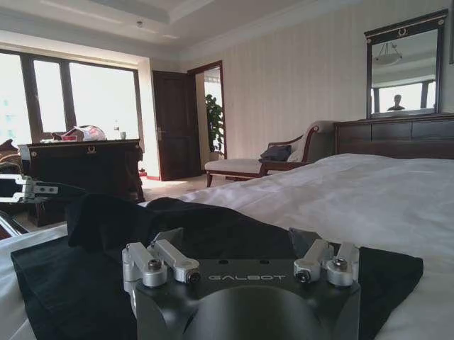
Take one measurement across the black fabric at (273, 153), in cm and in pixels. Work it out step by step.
Real span ≈ 38.4 cm
Edge pixels: (262, 153), (291, 153)
Span in the image = 291 − 262 = 29 px
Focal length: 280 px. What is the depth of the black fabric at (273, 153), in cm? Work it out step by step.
Distance from the camera = focal length × real span ÷ span in the image = 280 × 38.4 ÷ 29 = 370.8 cm
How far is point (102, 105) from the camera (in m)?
5.386
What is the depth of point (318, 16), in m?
3.584
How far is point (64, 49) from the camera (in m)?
4.420
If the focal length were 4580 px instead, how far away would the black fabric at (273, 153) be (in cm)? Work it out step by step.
Distance from the camera = focal length × real span ÷ span in the image = 4580 × 38.4 ÷ 29 = 6064.6 cm
